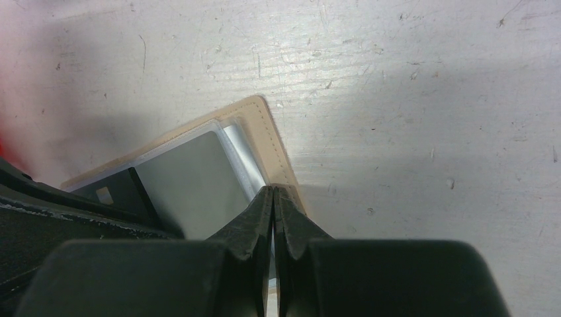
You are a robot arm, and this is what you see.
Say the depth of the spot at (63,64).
17.6 centimeters
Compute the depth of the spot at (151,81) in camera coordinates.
16.1 centimeters
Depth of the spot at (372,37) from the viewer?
12.5 centimeters
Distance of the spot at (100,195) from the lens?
17.6 centimeters
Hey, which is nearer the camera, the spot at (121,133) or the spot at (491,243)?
The spot at (491,243)
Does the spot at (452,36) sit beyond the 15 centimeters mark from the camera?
No
